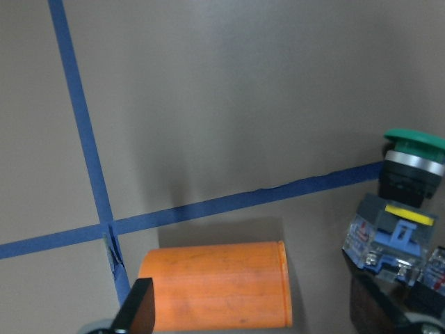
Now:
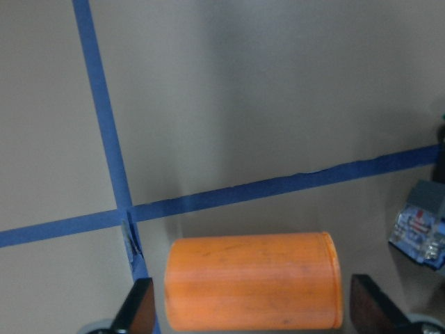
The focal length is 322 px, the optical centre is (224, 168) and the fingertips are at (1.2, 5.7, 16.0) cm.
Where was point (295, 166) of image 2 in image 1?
[258, 182]
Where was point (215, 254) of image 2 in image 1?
[181, 262]
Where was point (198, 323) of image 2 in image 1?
[166, 324]
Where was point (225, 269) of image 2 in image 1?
[189, 275]
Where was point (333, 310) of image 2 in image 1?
[283, 310]
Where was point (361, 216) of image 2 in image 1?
[318, 226]
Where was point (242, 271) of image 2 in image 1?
[204, 277]
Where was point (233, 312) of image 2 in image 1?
[196, 313]
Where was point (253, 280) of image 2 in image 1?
[213, 284]
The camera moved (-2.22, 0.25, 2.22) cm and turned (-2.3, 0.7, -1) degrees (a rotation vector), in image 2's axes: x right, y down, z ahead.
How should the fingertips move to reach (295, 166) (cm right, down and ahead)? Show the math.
Same point in image 1: (258, 182)
Lens distortion: small
Without the rotation = (258, 182) rotated by (2.3, -0.7, 1) degrees = (254, 170)
Disparity in x = 254 - 295 = -41 px
Pixels from centre = 254 - 224 = 30 px
Depth = (focal length × move right - pixels from centre × move ahead) / disparity = (322 × (-2.22) - 30 × 2.22) / (-41) = (-714.84 - 66.6) / (-41) = -781.44 / (-41) = 19.1 cm
Right of the camera = (x - centre x) × depth / focal length = (295 - 224) × 19.1 / 322 = 4.2 cm
Down from the camera = (y - centre y) × depth / focal length = (166 - 168) × 19.1 / 322 = -0.1 cm
Offset = (right, down, depth) - fingertips = (4.2, -0.1, 19.1) - (1.2, 5.7, 16.0) = (3.0, -5.8, 3.1) cm
If I closed now, would that point be between the fingertips? no
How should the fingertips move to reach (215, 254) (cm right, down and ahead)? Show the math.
Same point in image 1: (181, 262)
Lens distortion: small
Without the rotation = (181, 262) rotated by (2.3, -0.7, 1) degrees = (176, 247)
Disparity in x = 176 - 215 = -39 px
Pixels from centre = 176 - 224 = -48 px
Depth = (focal length × move right - pixels from centre × move ahead) / disparity = (322 × (-2.22) - (-48) × 2.22) / (-39) = (-714.84 - (-106.56)) / (-39) = -608.28 / (-39) = 15.6 cm
Right of the camera = (x - centre x) × depth / focal length = (215 - 224) × 15.6 / 322 = -0.4 cm
Down from the camera = (y - centre y) × depth / focal length = (254 - 168) × 15.6 / 322 = 4.2 cm
Offset = (right, down, depth) - fingertips = (-0.4, 4.2, 15.6) - (1.2, 5.7, 16.0) = (-1.6, -1.5, -0.4) cm
If I closed now, would that point be between the fingertips? maybe
